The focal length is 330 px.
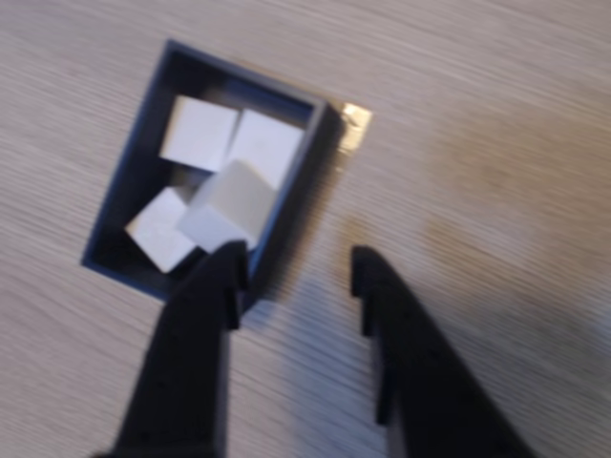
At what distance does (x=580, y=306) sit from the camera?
16.2 centimetres

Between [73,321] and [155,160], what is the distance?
11.0cm

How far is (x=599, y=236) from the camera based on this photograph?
0.525ft

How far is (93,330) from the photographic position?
0.641 feet

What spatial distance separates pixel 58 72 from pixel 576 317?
0.313m

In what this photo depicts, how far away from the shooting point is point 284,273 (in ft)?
0.596

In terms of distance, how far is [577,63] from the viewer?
161 mm

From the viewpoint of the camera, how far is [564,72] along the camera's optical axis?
161 millimetres

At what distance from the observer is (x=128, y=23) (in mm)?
190

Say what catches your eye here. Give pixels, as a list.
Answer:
- box (119,204)

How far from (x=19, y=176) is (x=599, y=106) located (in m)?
0.321

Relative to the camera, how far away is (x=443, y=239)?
0.169 meters

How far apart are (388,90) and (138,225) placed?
14.7 centimetres

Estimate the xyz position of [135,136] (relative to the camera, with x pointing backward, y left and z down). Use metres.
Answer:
(-0.160, 0.081, -0.047)

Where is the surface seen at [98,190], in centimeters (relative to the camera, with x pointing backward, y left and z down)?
(-19.3, 11.9, -2.5)
